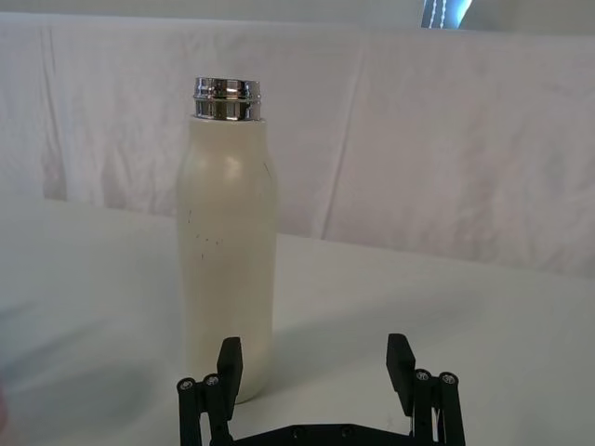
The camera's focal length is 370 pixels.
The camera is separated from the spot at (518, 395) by 30 cm.
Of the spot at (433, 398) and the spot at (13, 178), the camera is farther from the spot at (13, 178).
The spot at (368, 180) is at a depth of 57 cm.
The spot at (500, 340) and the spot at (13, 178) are 88 cm apart.
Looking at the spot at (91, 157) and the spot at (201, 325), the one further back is the spot at (91, 157).
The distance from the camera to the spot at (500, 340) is 36 cm.
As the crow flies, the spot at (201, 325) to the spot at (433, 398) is 16 cm.
